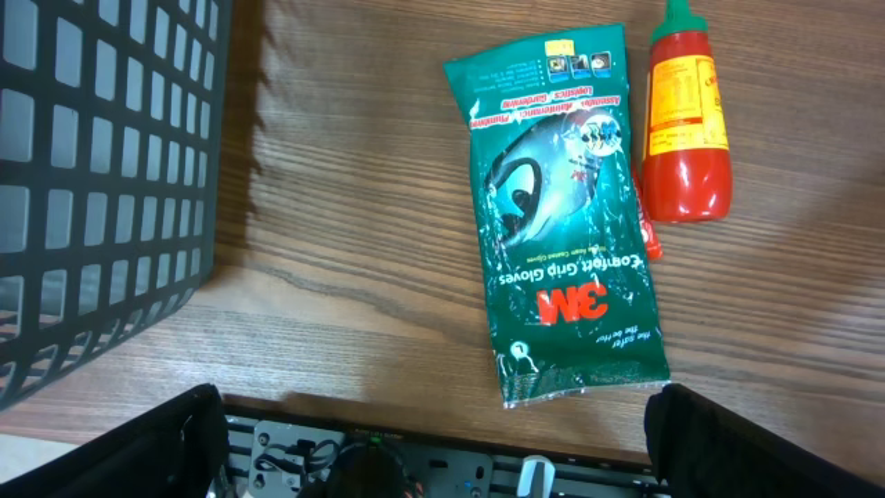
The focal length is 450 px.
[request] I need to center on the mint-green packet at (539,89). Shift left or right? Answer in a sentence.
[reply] With the gripper as reference, the mint-green packet at (539,89) sits to the right.
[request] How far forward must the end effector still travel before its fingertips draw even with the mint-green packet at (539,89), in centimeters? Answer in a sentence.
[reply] In the gripper's forward direction, the gap from the tips to the mint-green packet at (539,89) measures 29 centimeters.
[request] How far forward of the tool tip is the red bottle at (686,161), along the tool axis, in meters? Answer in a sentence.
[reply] For the fingertips to be even with the red bottle at (686,161), the arm must advance 0.25 meters.
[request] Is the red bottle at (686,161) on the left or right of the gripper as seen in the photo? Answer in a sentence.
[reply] Relative to my fingers, the red bottle at (686,161) is on my right.
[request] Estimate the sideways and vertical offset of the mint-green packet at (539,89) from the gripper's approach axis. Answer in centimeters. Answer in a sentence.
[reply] The sideways and vertical offset from the gripper's axis to the mint-green packet at (539,89) is 7 centimeters right and 3 centimeters up.
